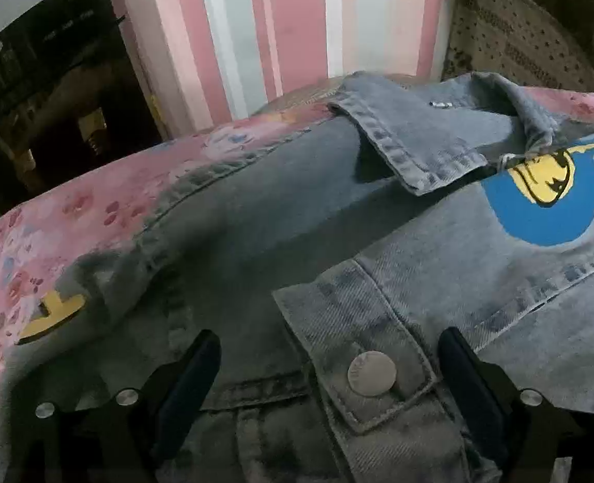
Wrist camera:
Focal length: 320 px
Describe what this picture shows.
A faded blue denim jacket with blue and yellow decoration lies crumpled on pink floral fabric, with two dark gripper fingers in the foreground and a striped backdrop behind.
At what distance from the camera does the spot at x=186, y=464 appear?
98 mm
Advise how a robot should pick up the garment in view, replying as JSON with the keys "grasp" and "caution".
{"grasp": "Pinch a raised fold of the fabric, such as the edge of the collar, and lift slowly.", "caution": "Avoid pulling on the button or catching the bedding underneath."}
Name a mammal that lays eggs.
The platypus is a mammal that lays eggs.
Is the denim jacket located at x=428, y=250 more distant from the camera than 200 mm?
no
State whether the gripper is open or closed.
The gripper is open, with its two fingers spread apart.
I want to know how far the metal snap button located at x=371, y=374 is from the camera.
96 mm
